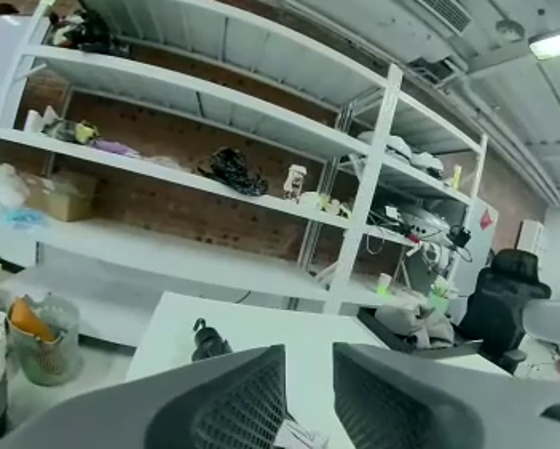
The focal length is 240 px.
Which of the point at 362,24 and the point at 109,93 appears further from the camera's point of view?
the point at 362,24

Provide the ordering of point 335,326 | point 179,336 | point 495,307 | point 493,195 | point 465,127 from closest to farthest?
point 179,336, point 335,326, point 495,307, point 465,127, point 493,195

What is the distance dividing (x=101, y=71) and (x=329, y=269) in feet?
5.259

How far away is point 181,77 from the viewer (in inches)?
37.04

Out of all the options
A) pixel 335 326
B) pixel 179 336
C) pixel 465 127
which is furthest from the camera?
pixel 465 127

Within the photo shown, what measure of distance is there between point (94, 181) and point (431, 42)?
2528 millimetres

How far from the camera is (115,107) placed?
4.621 feet

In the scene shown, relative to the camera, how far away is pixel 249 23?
96.9 centimetres

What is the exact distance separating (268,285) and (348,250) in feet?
1.541

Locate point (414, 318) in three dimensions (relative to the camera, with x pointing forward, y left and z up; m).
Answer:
(0.497, -0.315, -0.226)

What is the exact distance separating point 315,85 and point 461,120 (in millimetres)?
1884

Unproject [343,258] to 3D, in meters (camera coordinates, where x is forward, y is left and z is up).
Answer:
(1.276, -0.347, -0.184)

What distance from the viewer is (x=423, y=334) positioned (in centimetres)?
44.5

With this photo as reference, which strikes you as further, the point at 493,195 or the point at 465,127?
the point at 493,195

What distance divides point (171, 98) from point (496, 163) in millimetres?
3623

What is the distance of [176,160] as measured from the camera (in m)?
1.578

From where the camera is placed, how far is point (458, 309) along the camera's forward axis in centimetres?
164.3

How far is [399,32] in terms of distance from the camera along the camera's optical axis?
1414 millimetres

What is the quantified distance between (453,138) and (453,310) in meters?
1.381

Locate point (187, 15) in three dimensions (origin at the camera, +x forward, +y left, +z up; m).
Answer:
(1.011, 0.511, 1.096)

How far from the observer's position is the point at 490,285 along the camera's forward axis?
3.884ft

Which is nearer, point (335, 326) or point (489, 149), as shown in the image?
point (335, 326)

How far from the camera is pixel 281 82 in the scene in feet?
5.241
